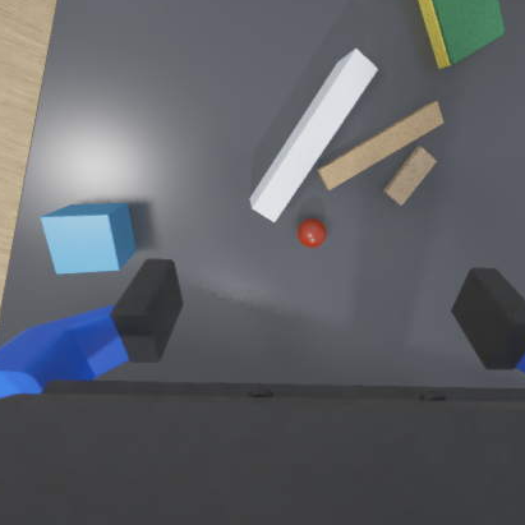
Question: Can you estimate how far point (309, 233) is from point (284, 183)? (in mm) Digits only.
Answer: 70

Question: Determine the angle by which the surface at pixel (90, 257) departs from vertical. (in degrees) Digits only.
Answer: 90

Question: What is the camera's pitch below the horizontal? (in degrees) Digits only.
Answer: 67

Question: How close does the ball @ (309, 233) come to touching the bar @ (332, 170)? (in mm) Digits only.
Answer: 36

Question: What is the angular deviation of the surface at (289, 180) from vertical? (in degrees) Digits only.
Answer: 90

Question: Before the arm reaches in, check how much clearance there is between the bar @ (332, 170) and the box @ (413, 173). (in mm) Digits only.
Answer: 11

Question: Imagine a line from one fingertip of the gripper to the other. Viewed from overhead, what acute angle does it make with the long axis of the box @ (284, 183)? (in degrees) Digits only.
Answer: 57

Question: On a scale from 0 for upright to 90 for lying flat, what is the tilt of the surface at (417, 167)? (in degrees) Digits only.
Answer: 89

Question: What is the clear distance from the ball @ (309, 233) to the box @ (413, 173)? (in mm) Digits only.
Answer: 84

